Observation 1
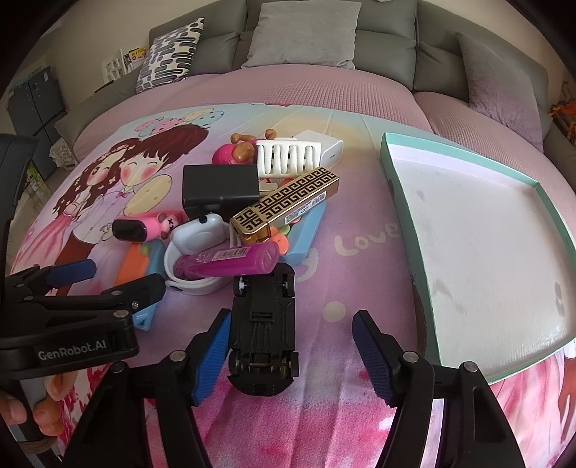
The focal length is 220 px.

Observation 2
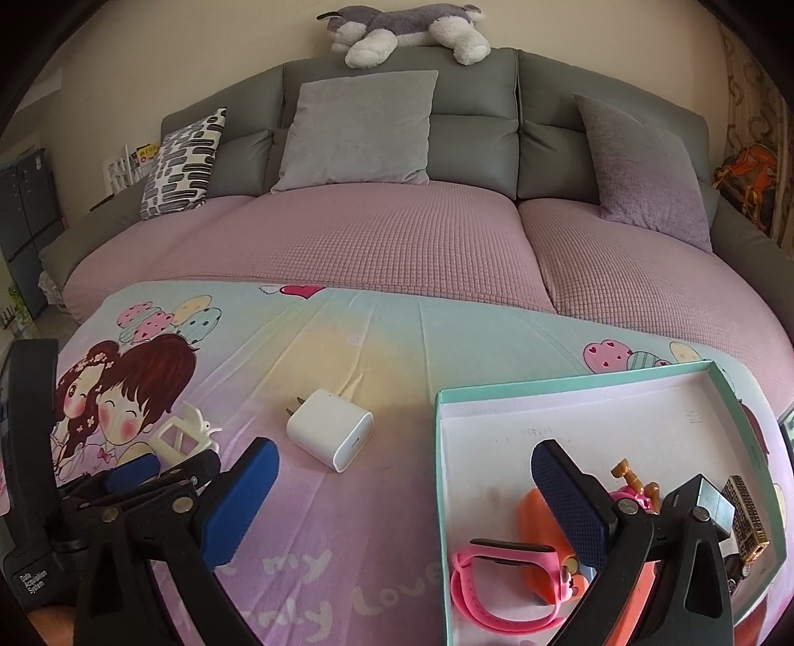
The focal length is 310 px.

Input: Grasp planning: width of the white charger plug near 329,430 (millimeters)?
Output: 48
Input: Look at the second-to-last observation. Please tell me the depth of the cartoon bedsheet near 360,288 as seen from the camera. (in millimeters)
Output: 137
